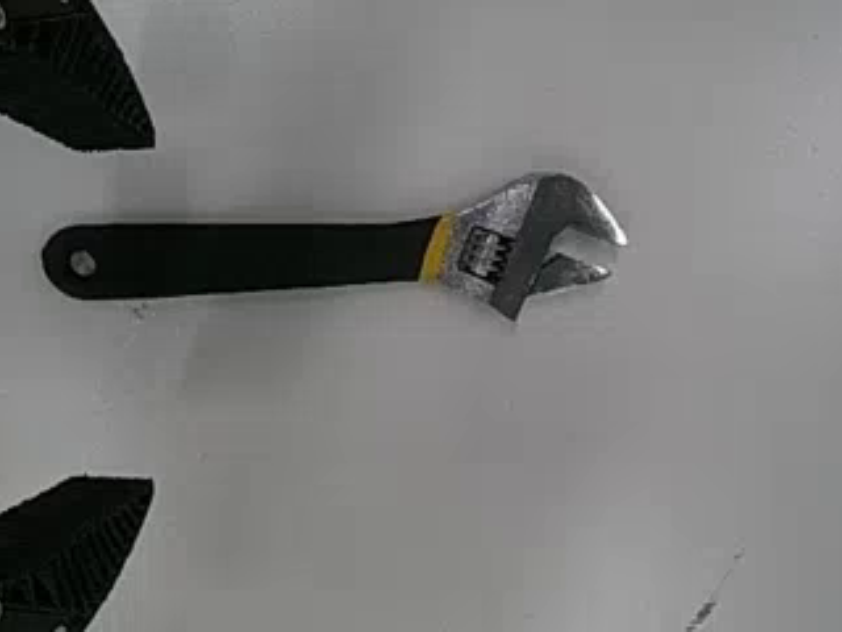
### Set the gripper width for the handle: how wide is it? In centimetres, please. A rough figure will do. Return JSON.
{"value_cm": 2}

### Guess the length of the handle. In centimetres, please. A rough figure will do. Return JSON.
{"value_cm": 13}

